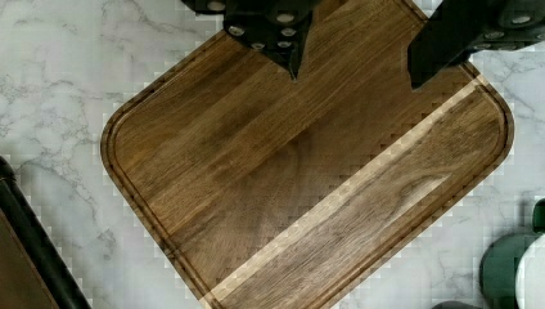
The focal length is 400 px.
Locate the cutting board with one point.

(302, 168)

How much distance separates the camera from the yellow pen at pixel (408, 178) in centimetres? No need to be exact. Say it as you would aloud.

No yellow pen in this image.

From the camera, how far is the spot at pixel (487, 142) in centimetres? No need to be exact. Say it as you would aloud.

Forty-three centimetres.

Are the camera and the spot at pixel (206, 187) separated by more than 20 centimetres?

Yes.

